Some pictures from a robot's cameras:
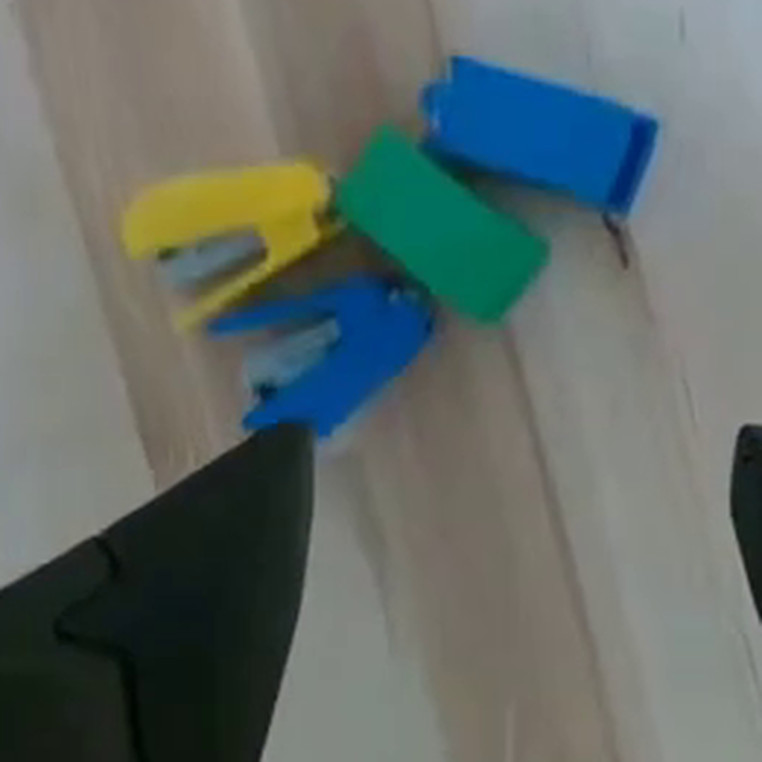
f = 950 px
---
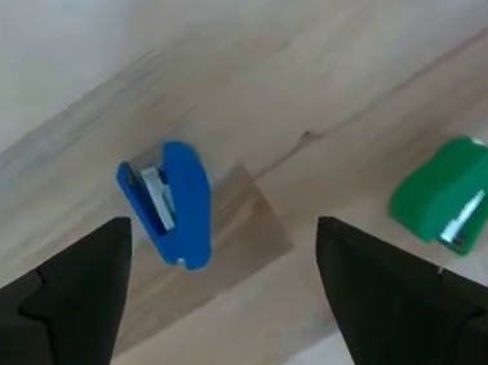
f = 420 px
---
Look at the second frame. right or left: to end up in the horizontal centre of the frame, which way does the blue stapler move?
right
